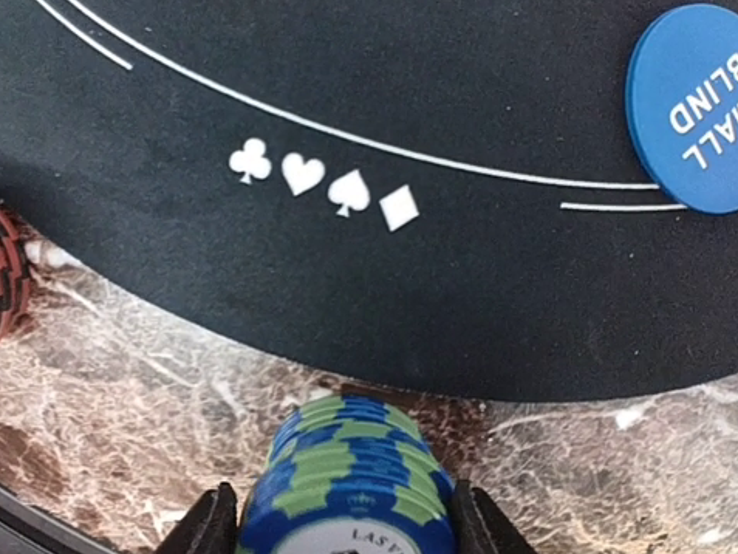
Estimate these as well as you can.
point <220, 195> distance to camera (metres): 0.11
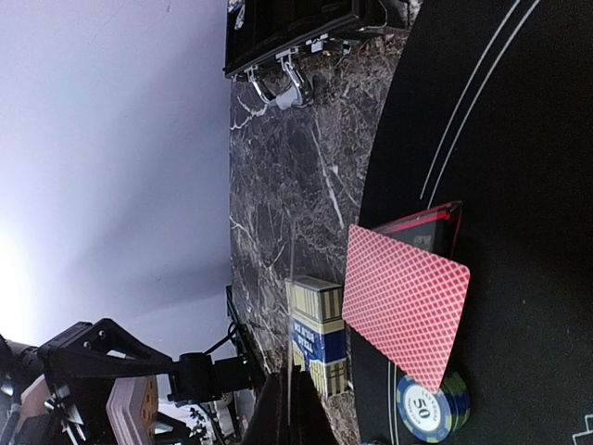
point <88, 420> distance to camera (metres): 0.18
